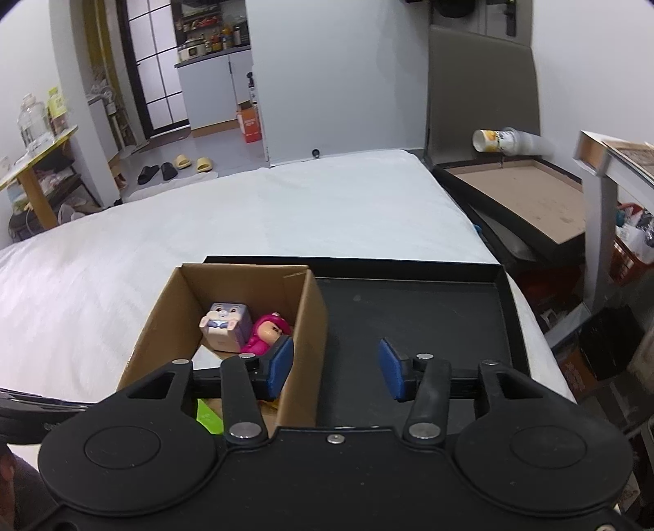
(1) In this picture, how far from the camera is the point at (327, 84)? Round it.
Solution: 1.37 m.
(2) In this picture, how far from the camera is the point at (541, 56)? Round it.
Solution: 0.60 m.
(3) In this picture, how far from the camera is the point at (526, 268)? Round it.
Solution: 0.45 m.
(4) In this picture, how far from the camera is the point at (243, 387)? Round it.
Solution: 0.07 m.
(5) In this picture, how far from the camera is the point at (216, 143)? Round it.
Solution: 2.19 m.
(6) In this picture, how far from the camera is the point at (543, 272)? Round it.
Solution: 0.55 m.
